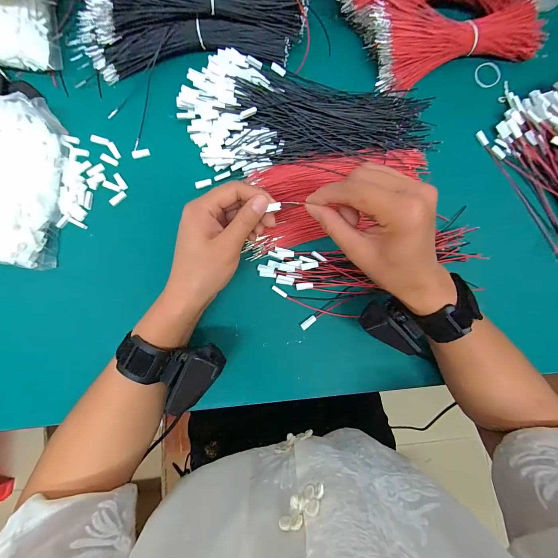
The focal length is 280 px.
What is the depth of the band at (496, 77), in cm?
37.4
